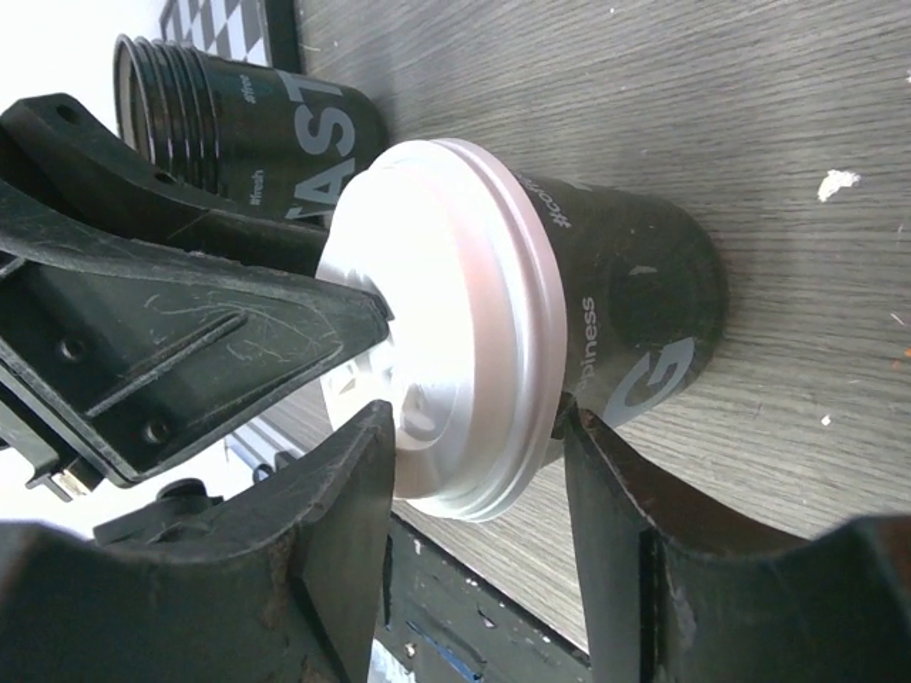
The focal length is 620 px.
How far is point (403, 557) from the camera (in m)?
0.39
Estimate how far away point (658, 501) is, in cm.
8.9
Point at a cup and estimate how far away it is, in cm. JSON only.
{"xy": [548, 283], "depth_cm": 12.3}
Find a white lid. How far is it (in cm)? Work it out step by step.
Position in the image: (440, 245)
Edge pixels: (436, 141), (450, 517)
Apparent size = sqrt((450 - 436)^2 + (517 - 141)^2) = 376 px
Physical size ≈ 8.5 cm
Distance from the camera = focal length * physical size / apparent size = 620 * 8.5 / 376 = 14.0 cm
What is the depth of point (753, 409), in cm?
18.5
